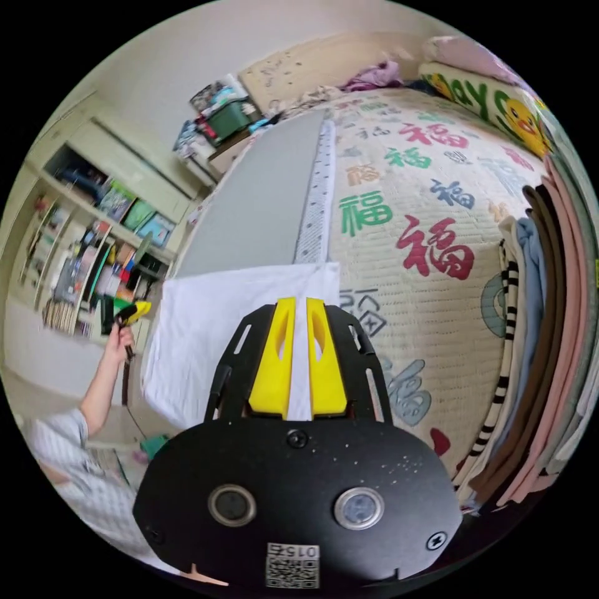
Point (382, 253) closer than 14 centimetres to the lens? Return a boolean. False
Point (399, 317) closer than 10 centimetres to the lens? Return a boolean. False
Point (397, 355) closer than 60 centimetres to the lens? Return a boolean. True
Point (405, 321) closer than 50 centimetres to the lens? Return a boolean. True
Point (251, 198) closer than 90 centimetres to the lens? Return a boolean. True
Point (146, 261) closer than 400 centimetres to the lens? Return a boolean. True
